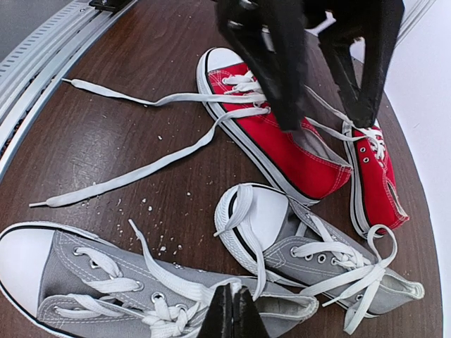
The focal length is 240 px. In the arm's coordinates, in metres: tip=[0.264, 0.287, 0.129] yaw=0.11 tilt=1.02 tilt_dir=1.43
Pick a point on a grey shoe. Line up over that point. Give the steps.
Grey shoe: pixel (273, 235)
Spot straight below the gripper: (202, 297)
Gap right in the image ~ 0.066 m
Gap up in the image ~ 0.052 m
Image right, in the arm's axes = (cos(yaw), sin(yaw)) = (cos(0.11), sin(0.11)) = (0.994, 0.110)
Image up, in the arm's axes = (-sin(yaw), cos(yaw)) = (-0.110, 0.994)
Move = gap right * image right + gap up * image up = 0.066 * (0.994, 0.110) + 0.052 * (-0.110, 0.994) = (0.060, 0.059) m
Target = tip + move = (0.264, 0.287) + (0.060, 0.059) = (0.324, 0.346) m
Length of the move = sqrt(0.060**2 + 0.059**2) = 0.084 m
Already lined up (within 0.02 m)? 0.084 >= 0.02, so no
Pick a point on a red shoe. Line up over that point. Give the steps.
Red shoe: pixel (375, 201)
Spot straight below the gripper: (202, 297)
Gap right in the image ~ 0.224 m
Gap up in the image ~ 0.100 m
Image right, in the arm's axes = (cos(yaw), sin(yaw)) = (cos(0.11), sin(0.11)) = (0.994, 0.110)
Image up, in the arm's axes = (-sin(yaw), cos(yaw)) = (-0.110, 0.994)
Move = gap right * image right + gap up * image up = 0.224 * (0.994, 0.110) + 0.100 * (-0.110, 0.994) = (0.212, 0.124) m
Target = tip + move = (0.264, 0.287) + (0.212, 0.124) = (0.476, 0.411) m
Length of the move = sqrt(0.212**2 + 0.124**2) = 0.246 m
Already lined up (within 0.02 m)? 0.246 >= 0.02, so no
